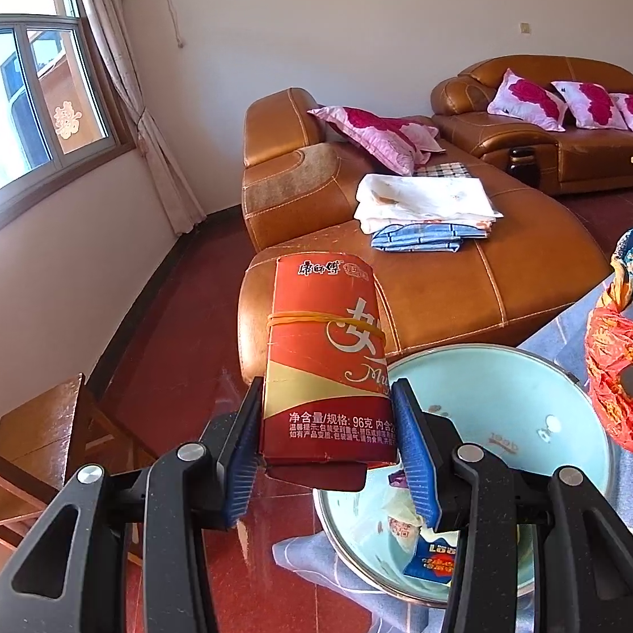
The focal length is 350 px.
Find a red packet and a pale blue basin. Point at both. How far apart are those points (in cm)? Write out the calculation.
Red packet: pixel (329, 365), depth ≈ 11.1 cm
Pale blue basin: pixel (499, 416), depth ≈ 30.5 cm
Offset across the image ≈ 19.2 cm
Depth offset = 30.5 - 11.1 = 19.4 cm
Distance = sqrt(offset across the image^2 + depth offset^2) = sqrt(19.2^2 + 19.4^2) = 27.3 cm
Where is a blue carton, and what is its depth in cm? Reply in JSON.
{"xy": [434, 555], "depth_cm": 26.3}
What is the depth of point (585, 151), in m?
1.386
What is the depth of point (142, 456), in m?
0.793
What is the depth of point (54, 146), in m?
1.199
